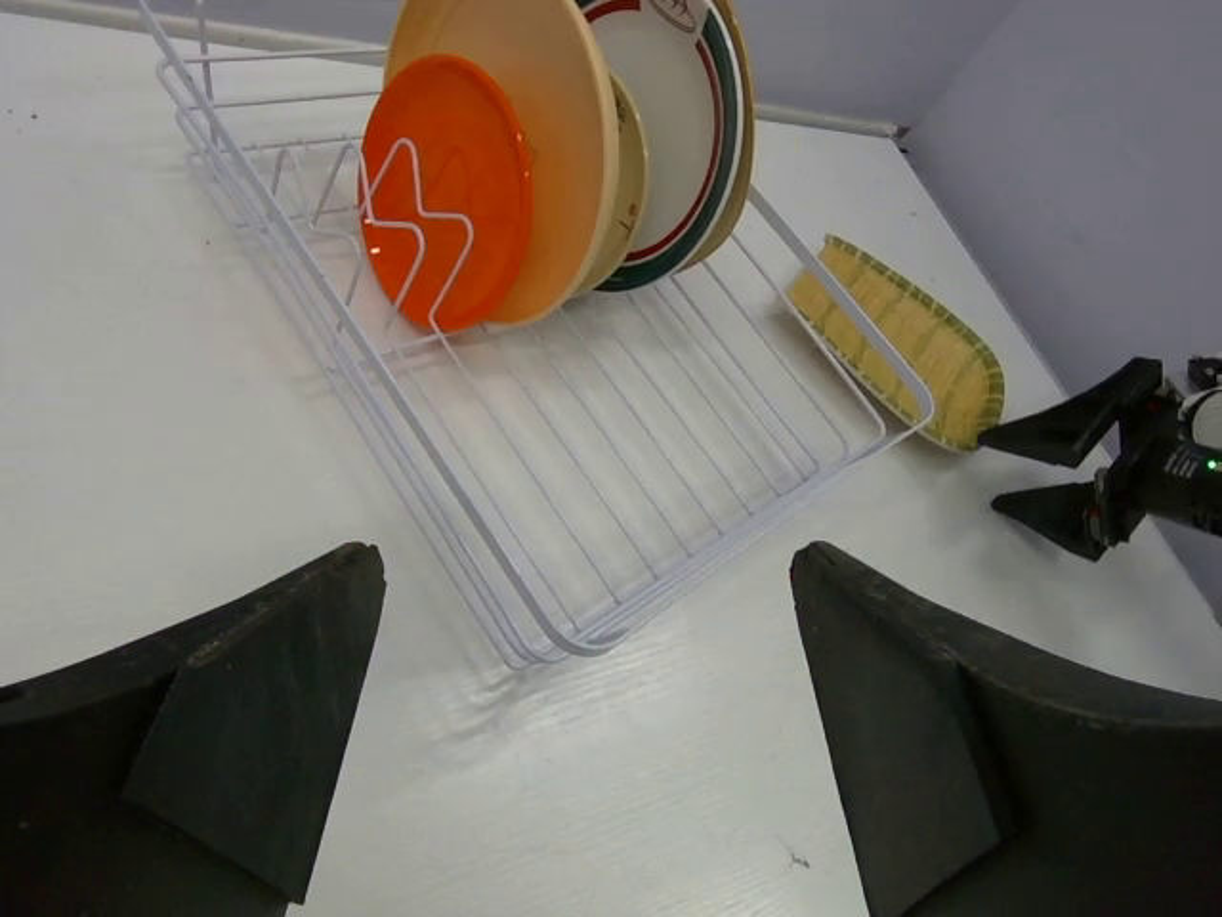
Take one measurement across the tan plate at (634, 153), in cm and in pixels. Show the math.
Physical size ≈ 10.0 cm
Edges: (608, 278), (634, 104)
Size in pixels = sqrt((634 - 608)^2 + (278 - 104)^2) = 176 px
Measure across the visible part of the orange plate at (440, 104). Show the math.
Physical size ≈ 14.9 cm
Edges: (445, 56), (445, 329)
Size in pixels = 329 - 56 = 273 px
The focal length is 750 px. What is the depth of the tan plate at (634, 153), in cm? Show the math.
Depth = focal length * physical size / size in pixels = 750 * 10.0 / 176 = 42.6 cm
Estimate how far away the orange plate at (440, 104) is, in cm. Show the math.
Depth = focal length * physical size / size in pixels = 750 * 14.9 / 273 = 40.9 cm
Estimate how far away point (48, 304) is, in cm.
38.3
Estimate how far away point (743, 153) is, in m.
0.429
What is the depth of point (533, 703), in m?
0.387
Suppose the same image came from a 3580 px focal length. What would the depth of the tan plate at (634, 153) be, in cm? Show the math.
Depth = focal length * physical size / size in pixels = 3580 * 10.0 / 176 = 203.4 cm
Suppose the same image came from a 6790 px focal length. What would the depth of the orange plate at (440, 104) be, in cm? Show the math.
Depth = focal length * physical size / size in pixels = 6790 * 14.9 / 273 = 370.6 cm
